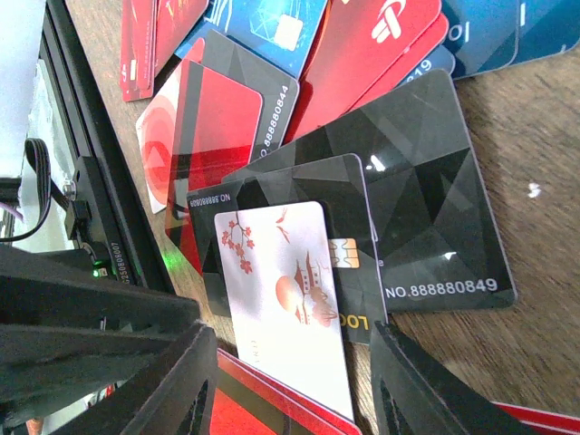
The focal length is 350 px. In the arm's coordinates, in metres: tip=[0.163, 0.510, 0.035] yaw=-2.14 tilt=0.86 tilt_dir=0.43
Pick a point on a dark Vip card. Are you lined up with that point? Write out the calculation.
Dark Vip card: pixel (441, 257)
Where the gripper would land if it went straight down: (328, 332)
Gap right in the image ≈ 0.033 m
Gap up in the image ≈ 0.025 m
Image right, in the arm's axes = (cos(yaw), sin(yaw)) = (cos(-2.14), sin(-2.14)) = (-0.539, -0.842)
Image up, in the arm's axes = (-sin(yaw), cos(yaw)) = (0.842, -0.539)
Move = gap right × image right + gap up × image up = 0.033 × (-0.539, -0.842) + 0.025 × (0.842, -0.539) = (0.003, -0.041) m
New position = tip + move = (0.163, 0.510) + (0.003, -0.041) = (0.166, 0.469) m
Length of the move = √(0.003² + (-0.041)²) = 0.041 m
Lined up (within 0.02 m)? 0.041 ≥ 0.02, so no
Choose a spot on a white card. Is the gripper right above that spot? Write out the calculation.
White card: pixel (275, 256)
Where the gripper would land if it went straight down: (328, 332)
Gap right in the image ≈ -0.021 m
Gap up in the image ≈ 0.021 m
Image right, in the arm's axes = (cos(yaw), sin(yaw)) = (cos(-2.14), sin(-2.14)) = (-0.539, -0.842)
Image up, in the arm's axes = (-sin(yaw), cos(yaw)) = (0.842, -0.539)
Move = gap right × image right + gap up × image up = -0.021 × (-0.539, -0.842) + 0.021 × (0.842, -0.539) = (0.029, 0.006) m
New position = tip + move = (0.163, 0.510) + (0.029, 0.006) = (0.192, 0.516) m
Length of the move = √(0.029² + 0.006²) = 0.030 m
Lined up (within 0.02 m)? 0.030 ≥ 0.02, so no
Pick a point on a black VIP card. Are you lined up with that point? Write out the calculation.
Black VIP card: pixel (227, 56)
Where the gripper would land if it went straight down: (328, 332)
Gap right in the image ≈ -0.039 m
Gap up in the image ≈ 0.090 m
Image right, in the arm's axes = (cos(yaw), sin(yaw)) = (cos(-2.14), sin(-2.14)) = (-0.539, -0.842)
Image up, in the arm's axes = (-sin(yaw), cos(yaw)) = (0.842, -0.539)
Move = gap right × image right + gap up × image up = -0.039 × (-0.539, -0.842) + 0.090 × (0.842, -0.539) = (0.097, -0.016) m
New position = tip + move = (0.163, 0.510) + (0.097, -0.016) = (0.260, 0.494) m
Length of the move = √(0.097² + (-0.016)²) = 0.098 m
Lined up (within 0.02 m)? 0.098 ≥ 0.02, so no
